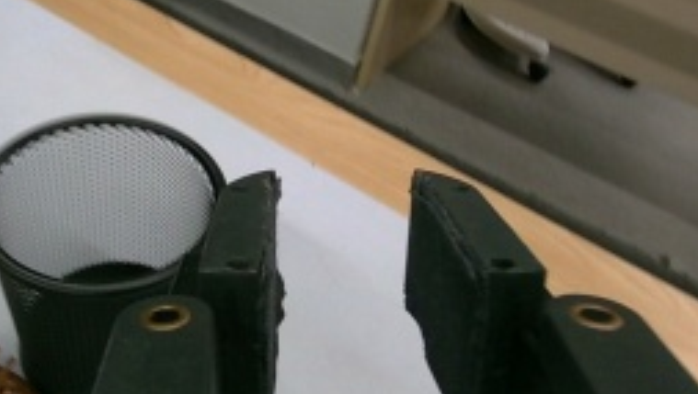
**quick check: the spot at (x=329, y=42) or the spot at (x=128, y=205) closer to cam? Reply in plain English.**
Closer: the spot at (x=128, y=205)

**From the camera, how far is the cup seen at (x=86, y=227)? Roughly is fine. Reply in plain English.**
Around 266 mm.

**Next: the spot at (x=304, y=15) or the spot at (x=59, y=249), which is closer to the camera? Reply in plain English.**
The spot at (x=59, y=249) is nearer.

**I want the one farther from the camera, the spot at (x=619, y=252) or the spot at (x=15, y=232). Reply in plain English.**
It would be the spot at (x=619, y=252).

